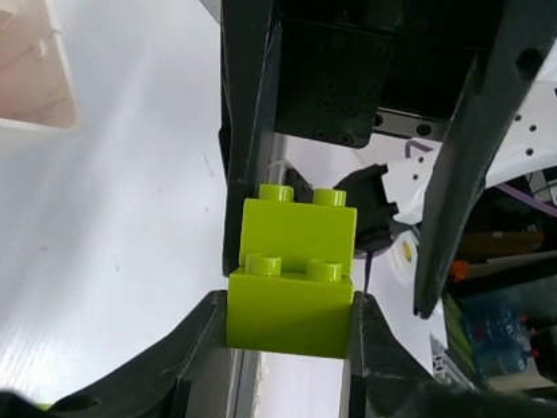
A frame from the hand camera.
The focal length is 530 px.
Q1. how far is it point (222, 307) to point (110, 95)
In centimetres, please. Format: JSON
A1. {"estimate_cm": 39.3}

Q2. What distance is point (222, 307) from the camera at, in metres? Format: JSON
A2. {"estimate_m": 0.132}

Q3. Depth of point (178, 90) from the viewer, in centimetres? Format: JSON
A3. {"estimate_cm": 57.0}

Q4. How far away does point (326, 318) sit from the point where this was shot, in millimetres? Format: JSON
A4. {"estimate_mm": 132}

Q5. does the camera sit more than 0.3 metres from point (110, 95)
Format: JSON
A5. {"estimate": true}

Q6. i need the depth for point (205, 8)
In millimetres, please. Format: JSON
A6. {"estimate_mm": 684}

